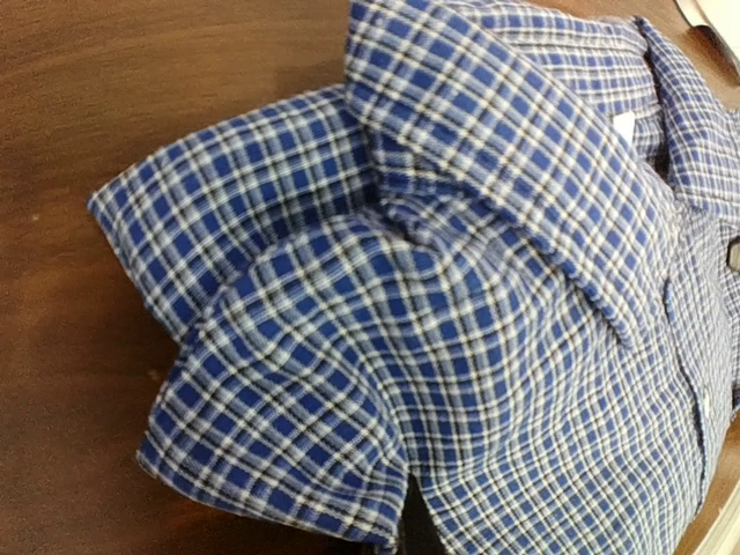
Query: ok so pixel (222, 448) and pixel (231, 42), which one is further away from the camera in this shot
Result: Pixel (231, 42)
Query: In this picture, how far from the camera is pixel (528, 457)? A rough figure will do. Write numbers in words.
Result: Ten centimetres
Query: Let me know the depth of pixel (269, 490). A rough figure will do. Write numbers in words.
Result: Seven centimetres
Query: the depth at pixel (355, 38)? A rough figure will do. Write numbers in words.
Result: Seven centimetres
Query: Find the distance between pixel (411, 194) and the camera. A rough figure will do. Write numbers in words.
Result: Eight centimetres
